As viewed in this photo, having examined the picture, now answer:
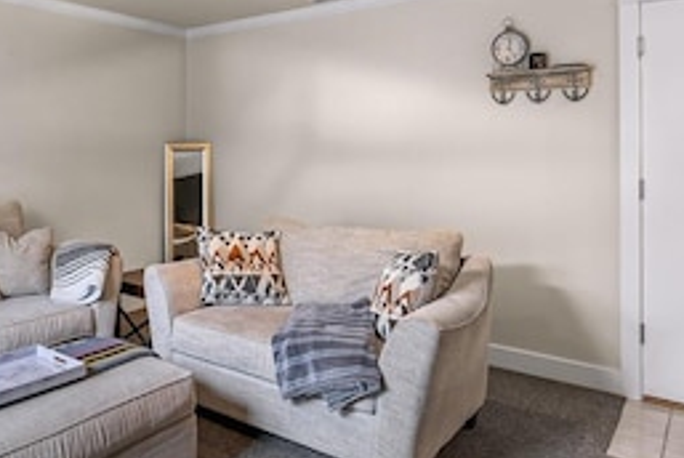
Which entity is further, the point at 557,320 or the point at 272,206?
the point at 272,206

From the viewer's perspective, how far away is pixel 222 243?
3.45 m

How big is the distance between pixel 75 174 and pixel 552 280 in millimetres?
3039

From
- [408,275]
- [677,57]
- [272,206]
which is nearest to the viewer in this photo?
[408,275]

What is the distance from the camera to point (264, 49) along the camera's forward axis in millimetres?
4706

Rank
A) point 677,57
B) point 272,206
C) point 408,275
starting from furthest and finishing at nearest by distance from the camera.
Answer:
point 272,206 → point 677,57 → point 408,275

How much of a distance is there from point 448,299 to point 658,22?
1.90 metres

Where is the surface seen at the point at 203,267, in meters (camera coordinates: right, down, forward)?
(-0.77, 0.20, 3.40)

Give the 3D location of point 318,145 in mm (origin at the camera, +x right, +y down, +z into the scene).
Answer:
(-217, -620, 4597)

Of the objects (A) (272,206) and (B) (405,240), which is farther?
(A) (272,206)

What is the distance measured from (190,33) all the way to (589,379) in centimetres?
361

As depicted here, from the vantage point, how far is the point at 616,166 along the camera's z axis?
3.80 metres

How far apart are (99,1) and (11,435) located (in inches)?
121

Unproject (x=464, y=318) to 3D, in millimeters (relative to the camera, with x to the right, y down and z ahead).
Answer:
(420, 317, 2744)

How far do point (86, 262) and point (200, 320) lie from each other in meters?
0.81

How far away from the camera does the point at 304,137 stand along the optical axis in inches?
183

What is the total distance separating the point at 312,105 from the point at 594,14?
1778mm

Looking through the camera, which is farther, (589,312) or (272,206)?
(272,206)

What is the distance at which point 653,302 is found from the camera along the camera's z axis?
12.5ft

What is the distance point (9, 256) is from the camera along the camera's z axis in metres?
3.23

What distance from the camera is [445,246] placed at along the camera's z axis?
3.30 meters

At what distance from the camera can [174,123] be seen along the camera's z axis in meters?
5.07

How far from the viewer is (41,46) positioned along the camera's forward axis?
3.80 meters
